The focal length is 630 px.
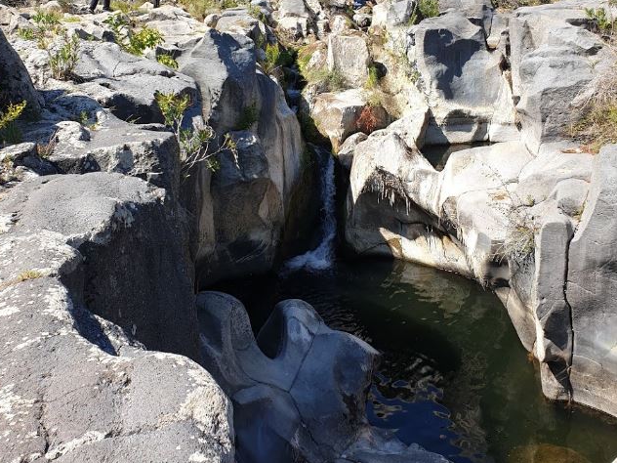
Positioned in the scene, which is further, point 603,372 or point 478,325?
point 478,325

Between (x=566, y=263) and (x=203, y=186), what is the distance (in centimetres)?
688

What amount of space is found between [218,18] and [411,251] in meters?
10.9

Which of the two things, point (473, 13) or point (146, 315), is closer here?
point (146, 315)

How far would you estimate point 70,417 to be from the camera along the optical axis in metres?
3.53

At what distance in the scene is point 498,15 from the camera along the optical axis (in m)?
21.7

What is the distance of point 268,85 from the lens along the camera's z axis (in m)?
15.9

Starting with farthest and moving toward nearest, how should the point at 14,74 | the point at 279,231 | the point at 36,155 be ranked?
the point at 279,231 > the point at 14,74 > the point at 36,155

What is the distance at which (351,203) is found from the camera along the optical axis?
16.5m

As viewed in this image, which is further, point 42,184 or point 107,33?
point 107,33

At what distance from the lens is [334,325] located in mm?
13498

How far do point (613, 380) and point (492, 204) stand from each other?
375 cm

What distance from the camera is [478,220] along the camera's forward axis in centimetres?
1202

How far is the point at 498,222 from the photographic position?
1166 cm

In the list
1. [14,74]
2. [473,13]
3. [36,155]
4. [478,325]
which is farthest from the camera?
[473,13]

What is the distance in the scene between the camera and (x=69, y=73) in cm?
1111

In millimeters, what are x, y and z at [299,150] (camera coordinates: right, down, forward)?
(-256, -2224, 17395)

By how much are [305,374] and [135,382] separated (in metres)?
5.61

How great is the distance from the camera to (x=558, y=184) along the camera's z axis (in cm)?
1089

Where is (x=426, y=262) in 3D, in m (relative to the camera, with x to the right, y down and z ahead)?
(2.93, 0.77, 15.63)

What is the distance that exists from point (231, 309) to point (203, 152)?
3723mm

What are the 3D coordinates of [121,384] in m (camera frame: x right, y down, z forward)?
(-1.12, 0.92, 3.76)

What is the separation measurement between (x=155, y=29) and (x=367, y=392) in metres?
11.5
